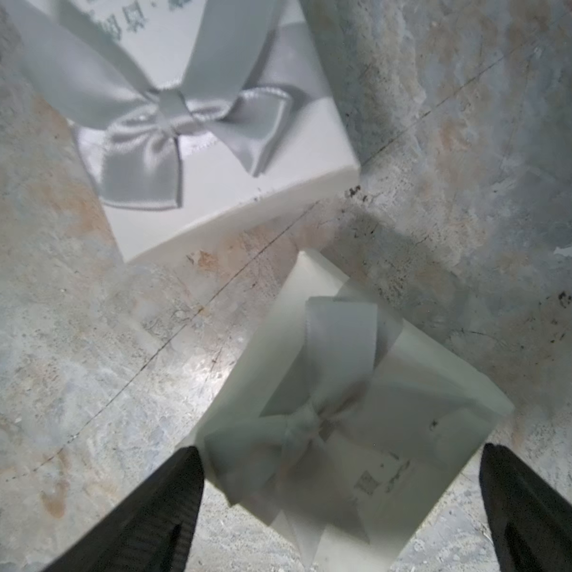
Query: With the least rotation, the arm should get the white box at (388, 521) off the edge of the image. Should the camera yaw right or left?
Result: left
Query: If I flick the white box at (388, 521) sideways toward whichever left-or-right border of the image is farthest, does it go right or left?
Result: left
